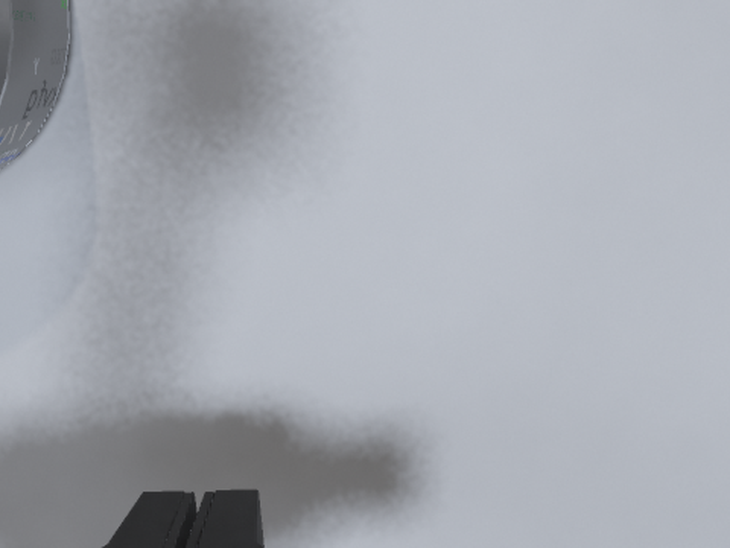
distance camera pixel (x=630, y=343)
0.176 meters.

the depth at pixel (x=157, y=328)?
0.171 meters.

Find the distance between pixel (x=382, y=320) and the camera.
0.172 meters.

Looking at this photo, what's the depth of pixel (x=222, y=487)?
0.186 meters.

From pixel (x=630, y=343), how far is pixel (x=157, y=328)?
0.120 meters.

